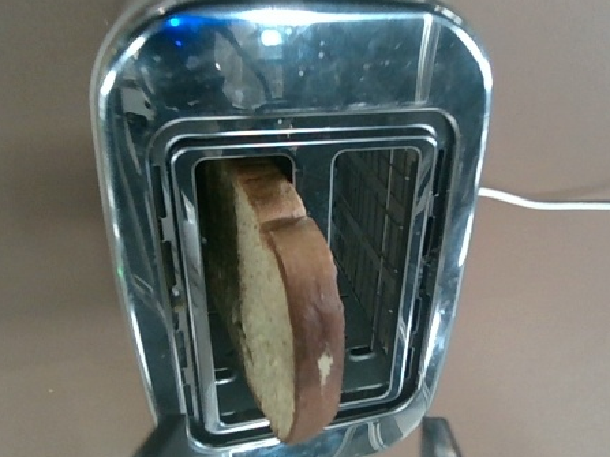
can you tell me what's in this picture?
it's a view from above of a shiny toaster with a slice of bread sticking out of one of its two slots.
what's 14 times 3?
14 times 3 is 42.
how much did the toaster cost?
i can't tell its price from a photo.
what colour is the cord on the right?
the cord is white.
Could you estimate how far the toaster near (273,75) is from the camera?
About 0.182 metres.
